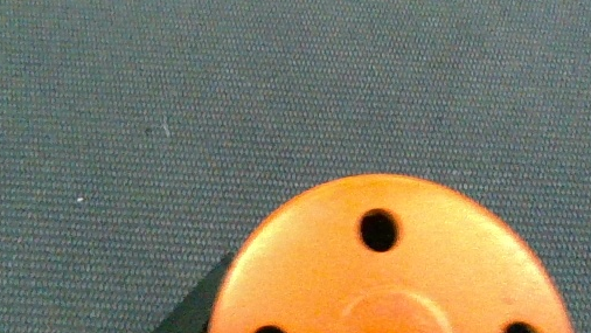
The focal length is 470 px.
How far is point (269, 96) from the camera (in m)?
0.15
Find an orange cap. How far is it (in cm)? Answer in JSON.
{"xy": [382, 293], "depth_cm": 6.6}
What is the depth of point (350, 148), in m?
0.14
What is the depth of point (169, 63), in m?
0.16
